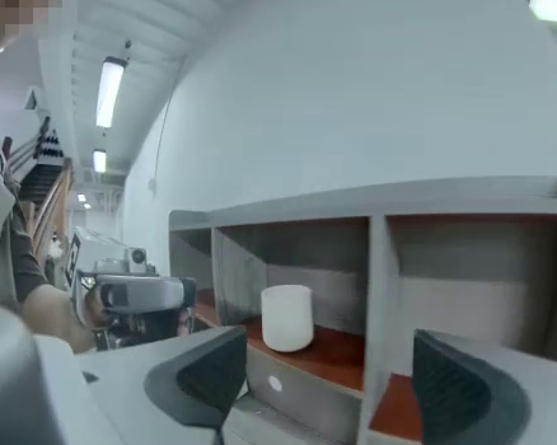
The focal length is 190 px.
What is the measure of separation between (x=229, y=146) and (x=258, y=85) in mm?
218

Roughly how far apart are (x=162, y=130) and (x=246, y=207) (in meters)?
1.60

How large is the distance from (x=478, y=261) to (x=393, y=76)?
0.36m

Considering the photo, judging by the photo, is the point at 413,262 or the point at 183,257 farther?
the point at 183,257

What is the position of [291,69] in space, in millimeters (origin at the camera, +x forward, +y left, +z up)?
(464, -16, 424)

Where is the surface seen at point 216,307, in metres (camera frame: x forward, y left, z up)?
(0.361, 0.125, -0.161)

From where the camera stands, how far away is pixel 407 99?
0.26 m

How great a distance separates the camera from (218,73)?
0.82 m

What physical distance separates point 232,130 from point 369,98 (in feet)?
1.56

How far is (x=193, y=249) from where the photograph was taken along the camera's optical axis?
63.4 cm

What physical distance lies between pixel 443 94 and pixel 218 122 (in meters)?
0.74

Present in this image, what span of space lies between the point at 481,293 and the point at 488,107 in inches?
11.56

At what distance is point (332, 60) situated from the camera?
14.63 inches

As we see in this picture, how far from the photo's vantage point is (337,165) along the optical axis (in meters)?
0.36

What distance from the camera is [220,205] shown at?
0.66m

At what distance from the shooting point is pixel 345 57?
13.70 inches

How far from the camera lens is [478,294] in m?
0.16

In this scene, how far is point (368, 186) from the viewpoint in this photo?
0.30m

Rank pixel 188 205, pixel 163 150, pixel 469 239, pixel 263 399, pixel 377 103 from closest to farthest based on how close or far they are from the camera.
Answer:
1. pixel 469 239
2. pixel 377 103
3. pixel 263 399
4. pixel 188 205
5. pixel 163 150

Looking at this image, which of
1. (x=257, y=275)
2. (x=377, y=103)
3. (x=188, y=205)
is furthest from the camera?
(x=188, y=205)

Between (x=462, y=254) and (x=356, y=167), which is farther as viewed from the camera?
(x=356, y=167)

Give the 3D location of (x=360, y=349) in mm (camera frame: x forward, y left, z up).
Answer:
(258, -126, -211)

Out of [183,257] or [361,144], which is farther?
[183,257]
